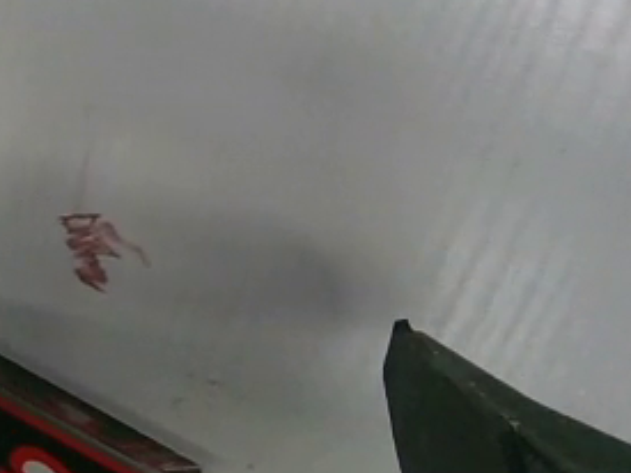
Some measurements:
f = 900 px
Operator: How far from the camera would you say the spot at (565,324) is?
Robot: 0.175m.
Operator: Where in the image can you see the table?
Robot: (471,24)
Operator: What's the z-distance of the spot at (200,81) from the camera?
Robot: 0.154m.
